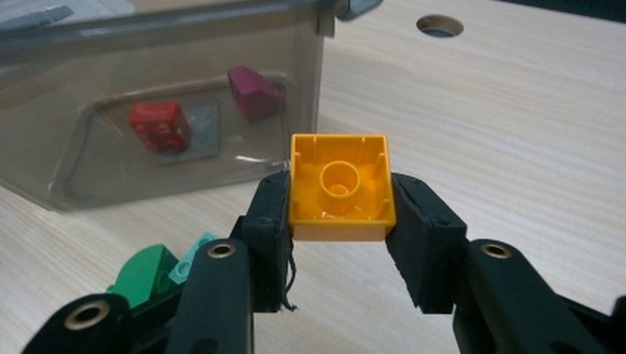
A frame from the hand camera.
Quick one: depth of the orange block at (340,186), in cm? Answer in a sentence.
The distance from the camera to the orange block at (340,186) is 11.0cm.
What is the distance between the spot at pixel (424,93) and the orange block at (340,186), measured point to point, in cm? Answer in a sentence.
A straight line from the spot at pixel (424,93) to the orange block at (340,186) would be 21.0cm long.
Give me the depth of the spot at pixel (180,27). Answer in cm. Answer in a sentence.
The camera is separated from the spot at pixel (180,27) by 11.6cm.
